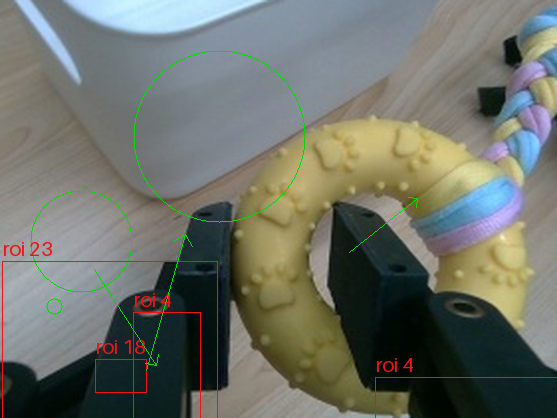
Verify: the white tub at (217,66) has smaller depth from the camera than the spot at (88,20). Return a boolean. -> False
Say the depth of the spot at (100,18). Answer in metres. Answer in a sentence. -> In camera coordinates, the spot at (100,18) has a depth of 0.143 m.
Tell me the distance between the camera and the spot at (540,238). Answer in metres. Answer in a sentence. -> Measured from the camera, the spot at (540,238) is 0.329 m away.
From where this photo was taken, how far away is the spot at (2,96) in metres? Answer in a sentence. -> From the viewpoint of this photo, the spot at (2,96) is 0.290 m away.
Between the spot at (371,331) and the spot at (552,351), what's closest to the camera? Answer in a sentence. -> Out of the spot at (371,331) and the spot at (552,351), closest to the camera is the spot at (371,331).
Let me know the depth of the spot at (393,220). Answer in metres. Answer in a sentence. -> From the viewpoint of this photo, the spot at (393,220) is 0.300 m away.
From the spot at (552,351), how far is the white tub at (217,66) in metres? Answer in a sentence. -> Measured point to point, the spot at (552,351) and the white tub at (217,66) are 0.277 m apart.
